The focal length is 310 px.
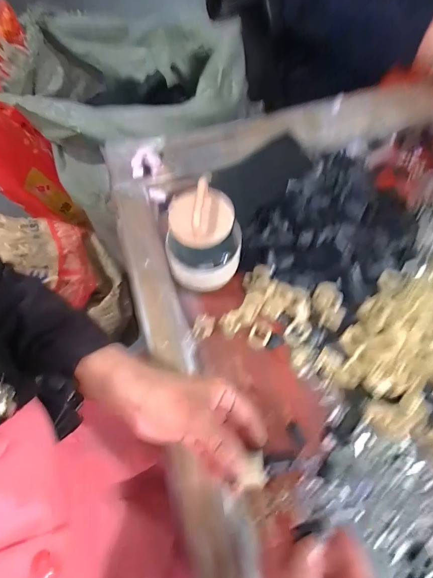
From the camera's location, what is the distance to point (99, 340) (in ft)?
0.88

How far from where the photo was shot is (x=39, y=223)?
77.4 cm

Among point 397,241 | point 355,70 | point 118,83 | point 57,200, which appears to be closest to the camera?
point 397,241

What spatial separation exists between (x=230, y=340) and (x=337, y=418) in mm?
134

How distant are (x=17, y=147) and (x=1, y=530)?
30.72 inches

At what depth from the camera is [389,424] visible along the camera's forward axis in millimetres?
302

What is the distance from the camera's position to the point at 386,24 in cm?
49.4

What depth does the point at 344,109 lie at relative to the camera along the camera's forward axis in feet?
1.47

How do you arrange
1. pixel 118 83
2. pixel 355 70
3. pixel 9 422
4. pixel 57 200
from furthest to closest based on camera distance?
pixel 57 200 → pixel 118 83 → pixel 355 70 → pixel 9 422

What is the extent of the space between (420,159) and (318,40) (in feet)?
0.88

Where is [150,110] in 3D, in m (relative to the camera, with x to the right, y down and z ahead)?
(-0.102, -0.277, 0.495)

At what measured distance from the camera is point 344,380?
0.33m

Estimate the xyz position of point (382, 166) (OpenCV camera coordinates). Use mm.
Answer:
(240, -177, 460)

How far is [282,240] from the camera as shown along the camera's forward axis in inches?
14.58

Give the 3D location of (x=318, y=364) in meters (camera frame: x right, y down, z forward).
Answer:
(0.111, 0.082, 0.340)

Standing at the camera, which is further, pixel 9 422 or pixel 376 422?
pixel 376 422

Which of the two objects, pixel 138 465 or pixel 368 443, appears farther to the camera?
pixel 138 465

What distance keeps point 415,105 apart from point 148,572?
66.9 centimetres

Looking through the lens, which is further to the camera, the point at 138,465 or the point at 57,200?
the point at 57,200

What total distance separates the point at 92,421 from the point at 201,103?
1.581 feet

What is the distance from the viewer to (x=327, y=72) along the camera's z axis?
0.58m

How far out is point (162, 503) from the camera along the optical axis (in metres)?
0.36

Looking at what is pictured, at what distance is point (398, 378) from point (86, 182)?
642mm
